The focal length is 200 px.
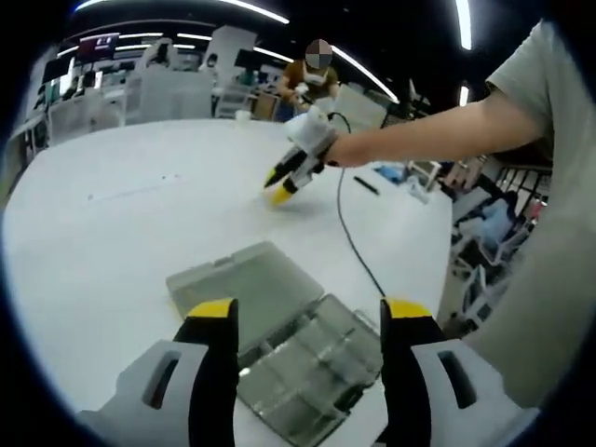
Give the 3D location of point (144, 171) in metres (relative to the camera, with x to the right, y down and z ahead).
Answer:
(-0.400, -0.111, 0.360)

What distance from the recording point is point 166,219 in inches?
11.21

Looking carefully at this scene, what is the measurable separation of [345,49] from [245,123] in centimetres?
434.6

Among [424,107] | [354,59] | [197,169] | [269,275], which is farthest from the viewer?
[424,107]

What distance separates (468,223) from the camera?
78.82 inches

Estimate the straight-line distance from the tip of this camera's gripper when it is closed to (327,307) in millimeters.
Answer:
125

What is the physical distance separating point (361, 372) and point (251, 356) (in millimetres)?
141

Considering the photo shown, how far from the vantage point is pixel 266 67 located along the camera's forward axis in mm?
3400

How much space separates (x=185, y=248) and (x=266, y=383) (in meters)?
0.220

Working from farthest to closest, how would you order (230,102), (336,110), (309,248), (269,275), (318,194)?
1. (230,102)
2. (336,110)
3. (318,194)
4. (309,248)
5. (269,275)

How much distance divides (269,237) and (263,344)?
8.12 inches

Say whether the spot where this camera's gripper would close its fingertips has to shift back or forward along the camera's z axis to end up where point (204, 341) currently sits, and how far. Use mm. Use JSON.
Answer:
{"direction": "back", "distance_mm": 63}

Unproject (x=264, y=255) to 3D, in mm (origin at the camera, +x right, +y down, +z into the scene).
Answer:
(-61, 57, 282)

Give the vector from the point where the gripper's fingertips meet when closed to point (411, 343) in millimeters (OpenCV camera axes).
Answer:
(47, 3, -62)

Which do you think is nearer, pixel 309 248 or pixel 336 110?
pixel 309 248

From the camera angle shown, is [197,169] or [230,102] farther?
[230,102]

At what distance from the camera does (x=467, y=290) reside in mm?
982

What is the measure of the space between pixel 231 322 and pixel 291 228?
305 mm

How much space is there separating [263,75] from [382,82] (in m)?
2.866

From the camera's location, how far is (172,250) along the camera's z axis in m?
0.246

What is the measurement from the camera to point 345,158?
352 mm

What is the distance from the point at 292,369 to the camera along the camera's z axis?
17.8 cm

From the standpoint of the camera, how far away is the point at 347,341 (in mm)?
224

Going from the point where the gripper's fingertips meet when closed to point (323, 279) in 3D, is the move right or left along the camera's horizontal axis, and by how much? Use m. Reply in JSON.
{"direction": "right", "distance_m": 0.030}

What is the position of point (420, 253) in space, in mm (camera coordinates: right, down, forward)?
(308, 101, 466)

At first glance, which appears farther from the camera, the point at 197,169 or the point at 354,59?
the point at 354,59

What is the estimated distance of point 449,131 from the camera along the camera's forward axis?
0.802 feet
